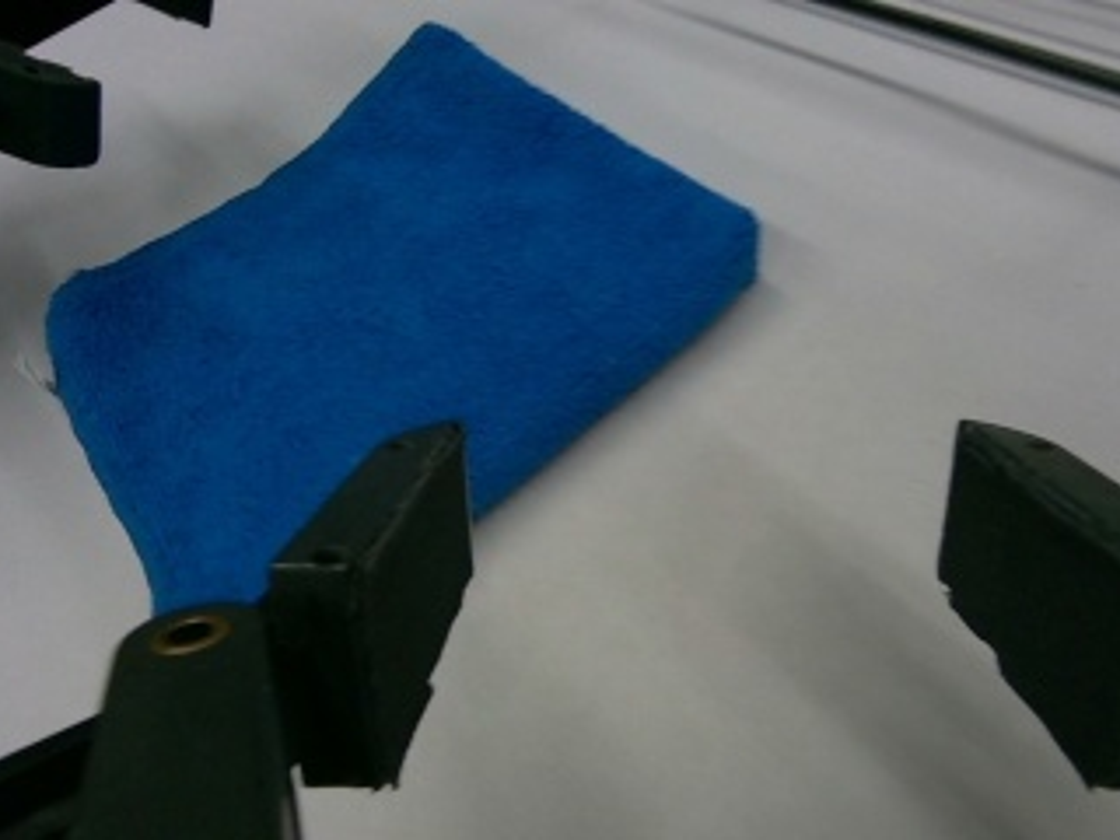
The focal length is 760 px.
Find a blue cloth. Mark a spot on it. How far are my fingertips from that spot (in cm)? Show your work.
Where the fingertips would meet: at (699, 463), depth ≈ 11.2 cm
Blue cloth: at (474, 264), depth ≈ 19.6 cm
Ahead = object depth - fingertip depth = 19.6 - 11.2 = 8.4 cm
Right of the fingertips ≈ -5.1 cm
Down from the fingertips ≈ -4.7 cm
Total distance = √(ahead² + right² + down²) = √(8.4² + (-5.1)² + (-4.7)²) = 10.9 cm
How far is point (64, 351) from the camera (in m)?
0.211
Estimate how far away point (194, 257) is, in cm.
22.5
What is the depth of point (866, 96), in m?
0.215
